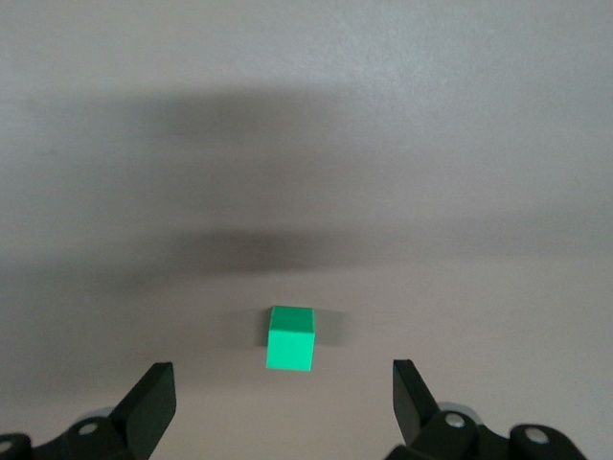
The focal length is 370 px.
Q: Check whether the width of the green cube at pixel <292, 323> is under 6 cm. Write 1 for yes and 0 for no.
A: 1
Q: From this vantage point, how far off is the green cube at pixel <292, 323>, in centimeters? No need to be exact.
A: 30 cm
